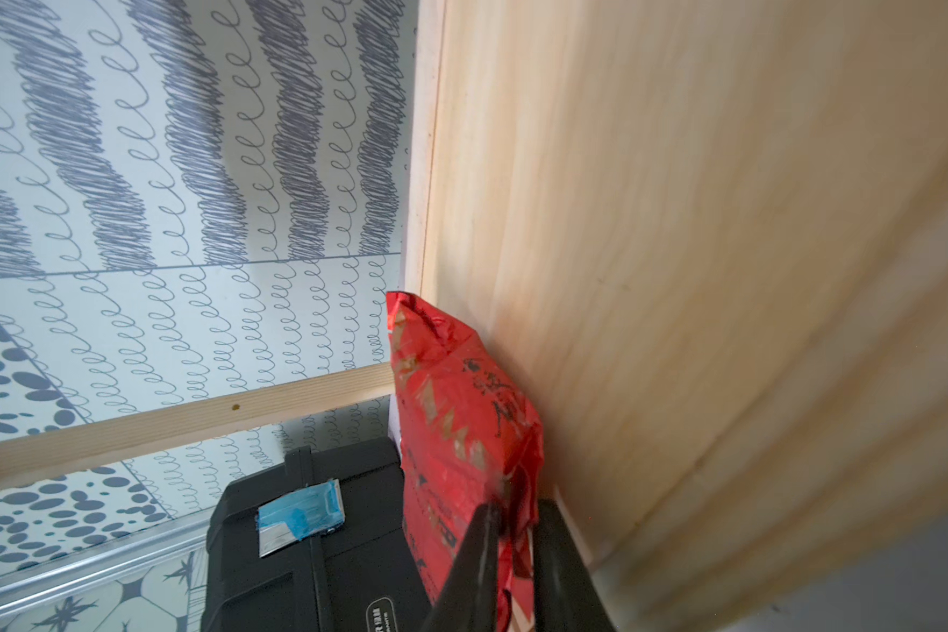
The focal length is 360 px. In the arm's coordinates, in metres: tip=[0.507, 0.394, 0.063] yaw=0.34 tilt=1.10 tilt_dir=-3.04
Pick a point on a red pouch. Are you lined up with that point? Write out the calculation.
Red pouch: pixel (464, 425)
Going straight down, the gripper lands at: (563, 500)
Offset right in the picture ≈ -0.011 m
Offset up in the picture ≈ 0.024 m
Picture right, in the arm's axes = (cos(yaw), sin(yaw)) = (cos(0.34), sin(0.34)) = (0.943, 0.333)
Picture up, in the arm's axes = (-sin(yaw), cos(yaw)) = (-0.333, 0.943)
Move = offset right × picture right + offset up × picture up = -0.011 × (0.943, 0.333) + 0.024 × (-0.333, 0.943) = (-0.018, 0.019) m
New position = tip + move = (0.507, 0.394) + (-0.018, 0.019) = (0.489, 0.413) m
Distance to move = √((-0.018)² + 0.019²) = 0.026 m
Lined up (within 0.02 m)? 0.026 ≥ 0.02, so no
